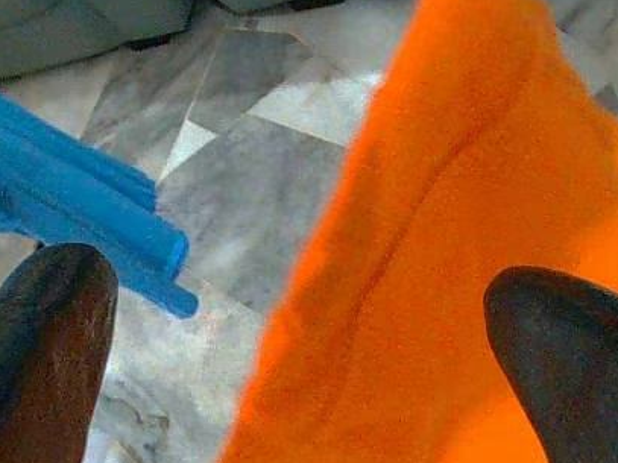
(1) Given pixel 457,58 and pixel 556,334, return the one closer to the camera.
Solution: pixel 556,334
